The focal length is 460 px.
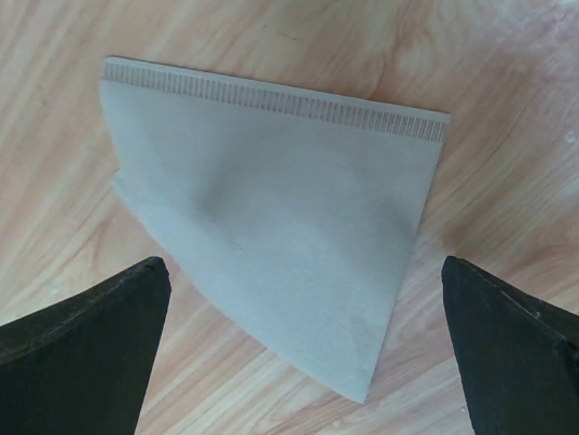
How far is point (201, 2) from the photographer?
13.9 cm

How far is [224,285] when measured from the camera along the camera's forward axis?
0.185 metres

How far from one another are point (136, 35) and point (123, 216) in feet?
0.226

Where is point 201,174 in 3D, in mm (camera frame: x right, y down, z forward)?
(-31, -15, 165)

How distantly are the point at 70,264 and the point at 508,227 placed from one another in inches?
6.84

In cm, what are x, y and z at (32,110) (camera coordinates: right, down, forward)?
(-9.4, -3.9, 17.2)

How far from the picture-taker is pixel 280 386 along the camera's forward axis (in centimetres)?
20.1

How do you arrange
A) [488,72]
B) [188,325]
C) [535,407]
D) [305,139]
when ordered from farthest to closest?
[188,325]
[305,139]
[488,72]
[535,407]

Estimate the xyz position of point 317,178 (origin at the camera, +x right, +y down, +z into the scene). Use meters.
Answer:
(0.010, -0.013, 0.154)

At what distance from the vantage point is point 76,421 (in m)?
0.092

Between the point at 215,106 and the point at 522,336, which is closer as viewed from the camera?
the point at 522,336

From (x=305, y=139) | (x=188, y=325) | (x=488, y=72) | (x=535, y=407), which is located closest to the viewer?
(x=535, y=407)

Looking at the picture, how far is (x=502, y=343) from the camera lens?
99 millimetres

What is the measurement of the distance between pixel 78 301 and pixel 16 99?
0.343 feet

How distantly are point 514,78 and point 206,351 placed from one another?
15.9 cm

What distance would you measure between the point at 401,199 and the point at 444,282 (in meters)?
0.030

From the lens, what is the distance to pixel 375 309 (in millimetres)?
171

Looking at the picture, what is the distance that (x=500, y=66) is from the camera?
0.126 m

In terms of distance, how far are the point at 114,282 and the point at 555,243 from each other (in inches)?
5.19

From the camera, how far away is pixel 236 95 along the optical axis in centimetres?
14.9

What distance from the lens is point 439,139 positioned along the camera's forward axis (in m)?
0.138

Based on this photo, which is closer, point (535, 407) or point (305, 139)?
point (535, 407)

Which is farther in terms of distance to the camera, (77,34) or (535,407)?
(77,34)
